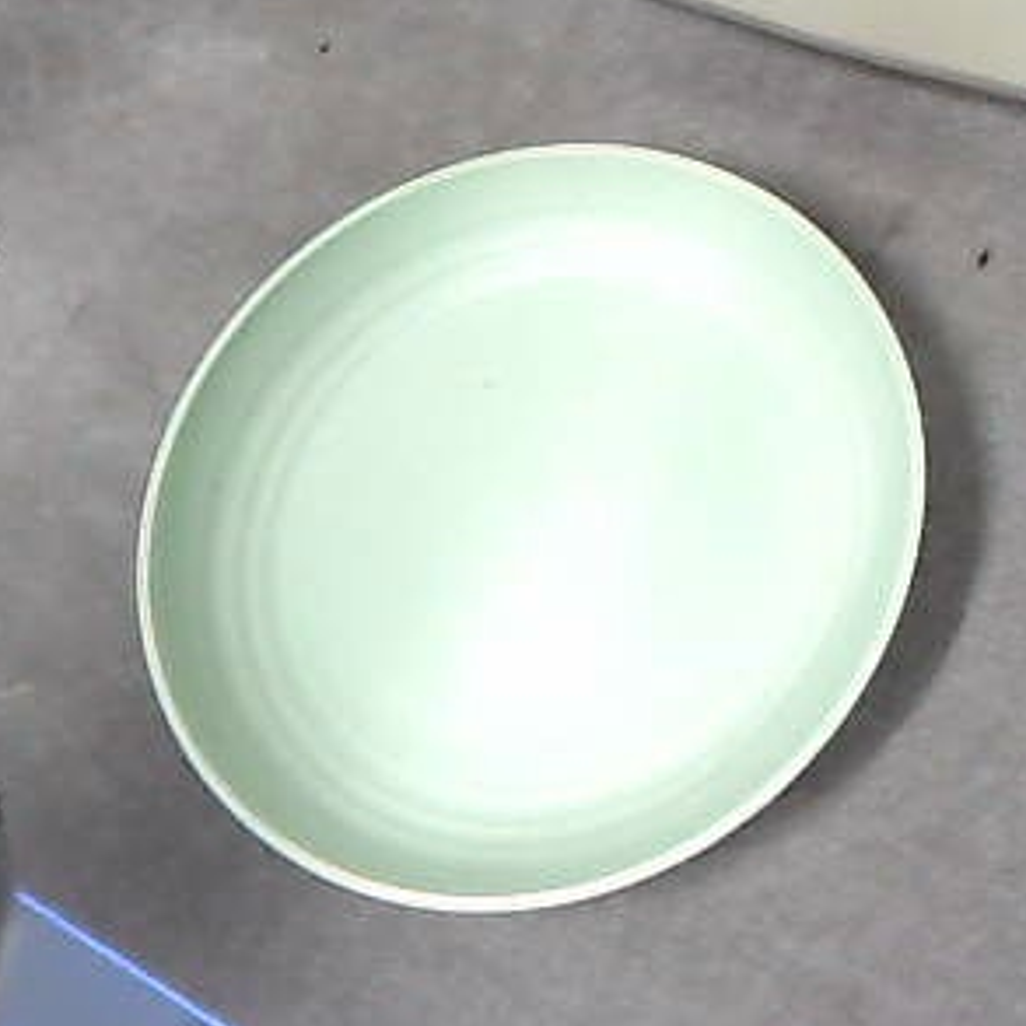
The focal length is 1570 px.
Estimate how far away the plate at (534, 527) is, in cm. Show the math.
Physical size ≈ 19.7 cm
Edge pixels: (238, 822), (824, 236)
Size in pixels = √((824 - 238)² + (822 - 236)²) = 829 px
Depth = focal length · physical size / size in pixels = 1570 · 19.7 / 829 = 37.3 cm
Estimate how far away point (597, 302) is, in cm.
40.8
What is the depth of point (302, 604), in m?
0.405
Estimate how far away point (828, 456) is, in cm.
37.2
